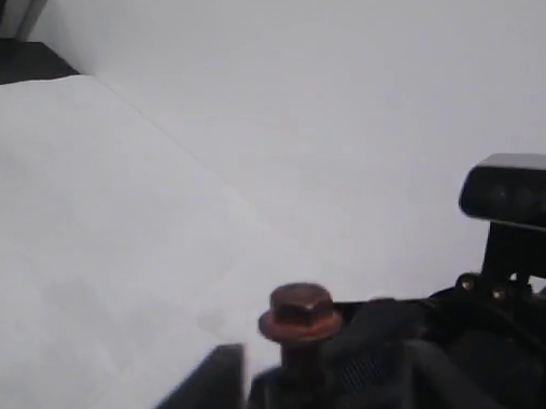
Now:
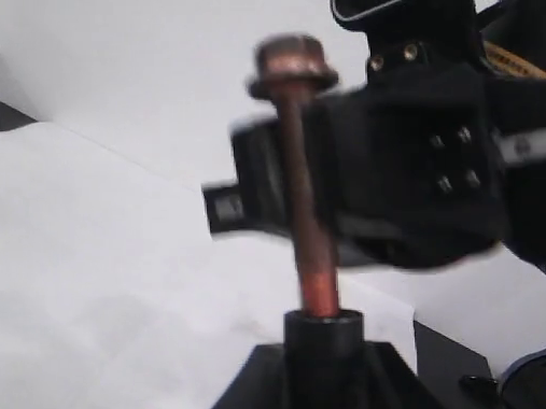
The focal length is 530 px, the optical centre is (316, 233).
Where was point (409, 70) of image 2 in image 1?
moved
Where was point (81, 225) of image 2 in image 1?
[107, 208]
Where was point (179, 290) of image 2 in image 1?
[199, 303]
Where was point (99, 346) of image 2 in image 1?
[108, 364]
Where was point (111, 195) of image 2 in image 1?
[143, 175]
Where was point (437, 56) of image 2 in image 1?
moved
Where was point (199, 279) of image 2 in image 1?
[221, 292]
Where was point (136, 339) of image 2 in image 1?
[148, 360]
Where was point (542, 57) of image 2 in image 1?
moved
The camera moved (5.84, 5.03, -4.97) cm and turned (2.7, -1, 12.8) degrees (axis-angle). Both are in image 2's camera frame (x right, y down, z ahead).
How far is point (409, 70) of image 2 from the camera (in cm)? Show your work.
Same point in image 1: it moved, so can't triangulate
Estimated depth ~ 15.6 cm
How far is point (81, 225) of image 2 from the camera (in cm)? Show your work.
Same point in image 1: (107, 208)
Lens distortion: small
With the camera's turn undone = (107, 208) rotated by (-2.7, 1, -12.8) degrees = (120, 278)
Shift in y = 278 - 225 = 53 px
Pixels from centre = 278 - 233 = 45 px
Depth = (focal length * move down - pixels from centre * move ahead) / shift = (530 * 5.03 - 45 * (-4.97)) / 53 = (2665.9 - (-223.65)) / 53 = 2889.55 / 53 = 54.5 cm
